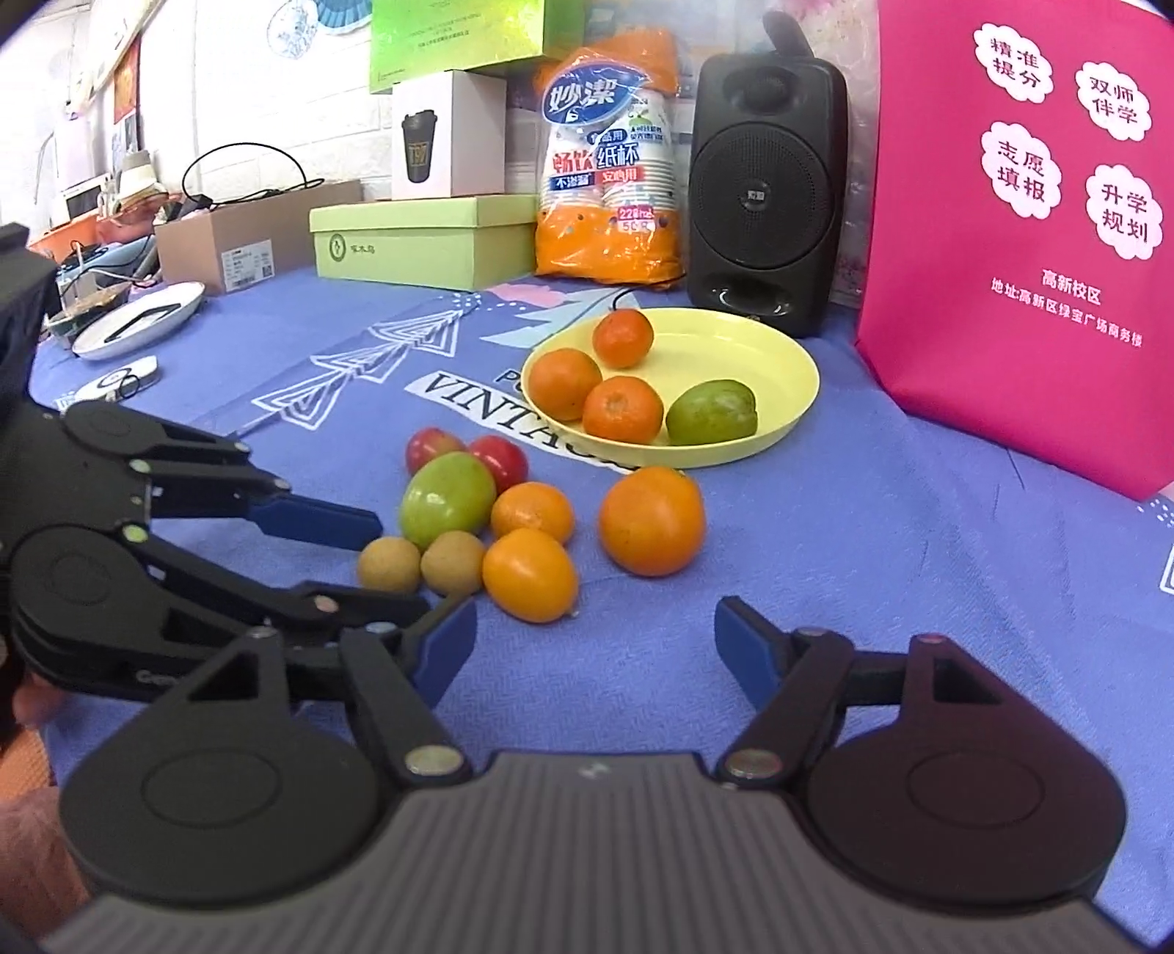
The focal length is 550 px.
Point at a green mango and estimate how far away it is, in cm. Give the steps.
Position in the image: (446, 497)
Edge pixels: (398, 514), (495, 481)
Span in pixels = √((495 − 398)² + (514 − 481)²) = 102 px
True span ≈ 4.3 cm
Depth = focal length × true span ÷ span in pixels = 550 × 4.3 ÷ 102 = 23.2 cm
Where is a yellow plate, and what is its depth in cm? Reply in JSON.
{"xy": [778, 346], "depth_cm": 35.5}
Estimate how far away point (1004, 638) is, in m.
0.169
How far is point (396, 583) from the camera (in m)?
0.192
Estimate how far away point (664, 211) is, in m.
0.471
